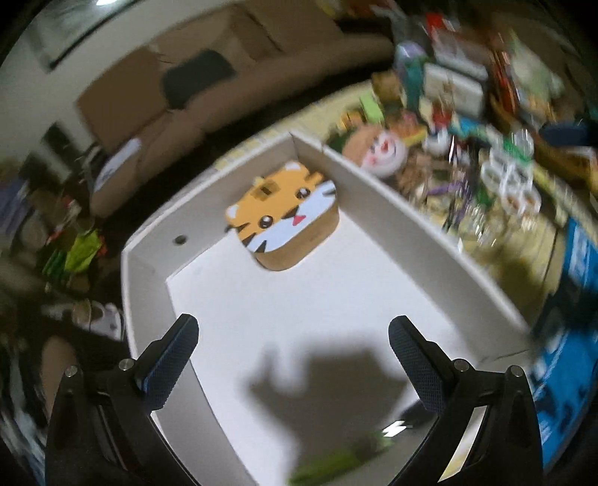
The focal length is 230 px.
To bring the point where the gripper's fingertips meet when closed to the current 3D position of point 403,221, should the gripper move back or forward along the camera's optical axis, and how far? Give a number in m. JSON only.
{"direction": "forward", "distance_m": 0.103}

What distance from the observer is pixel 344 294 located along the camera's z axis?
11.51 inches

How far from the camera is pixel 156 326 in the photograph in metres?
0.258

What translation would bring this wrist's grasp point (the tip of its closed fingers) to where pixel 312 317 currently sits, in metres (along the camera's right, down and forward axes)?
(0.020, 0.054, 0.159)

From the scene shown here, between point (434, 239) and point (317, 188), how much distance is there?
17.6 cm

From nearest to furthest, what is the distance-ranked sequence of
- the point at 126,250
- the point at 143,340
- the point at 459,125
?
the point at 143,340 → the point at 126,250 → the point at 459,125

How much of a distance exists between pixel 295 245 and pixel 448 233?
9.11 inches

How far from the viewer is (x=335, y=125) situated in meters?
0.495

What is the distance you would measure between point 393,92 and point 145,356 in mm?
506

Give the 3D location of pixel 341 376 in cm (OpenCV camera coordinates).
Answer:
(5.2, 15.3, 24.2)

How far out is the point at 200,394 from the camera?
0.252 m

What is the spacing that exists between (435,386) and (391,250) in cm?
23.7

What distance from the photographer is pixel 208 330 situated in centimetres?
31.2

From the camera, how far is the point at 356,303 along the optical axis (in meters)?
0.282

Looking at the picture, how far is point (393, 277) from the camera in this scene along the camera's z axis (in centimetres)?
28.1

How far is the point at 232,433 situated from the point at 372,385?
0.195m

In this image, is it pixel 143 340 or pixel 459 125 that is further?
pixel 459 125

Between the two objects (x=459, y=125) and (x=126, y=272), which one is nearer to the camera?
(x=126, y=272)

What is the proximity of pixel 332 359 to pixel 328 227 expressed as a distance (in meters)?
0.179

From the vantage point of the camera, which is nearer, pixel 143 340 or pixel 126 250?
pixel 143 340

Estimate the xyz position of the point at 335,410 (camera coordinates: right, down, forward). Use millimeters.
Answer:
(45, 192, 222)

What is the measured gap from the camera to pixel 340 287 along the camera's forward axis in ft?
0.980

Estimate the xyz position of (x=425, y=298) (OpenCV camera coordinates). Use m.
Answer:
(0.162, 0.063, 0.255)

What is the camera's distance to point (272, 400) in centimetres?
24.4

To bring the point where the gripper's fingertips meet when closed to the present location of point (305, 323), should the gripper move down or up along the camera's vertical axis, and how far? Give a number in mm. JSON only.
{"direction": "down", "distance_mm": 62}

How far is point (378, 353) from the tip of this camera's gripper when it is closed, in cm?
17.4

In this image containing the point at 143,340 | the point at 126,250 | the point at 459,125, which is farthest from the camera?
the point at 459,125
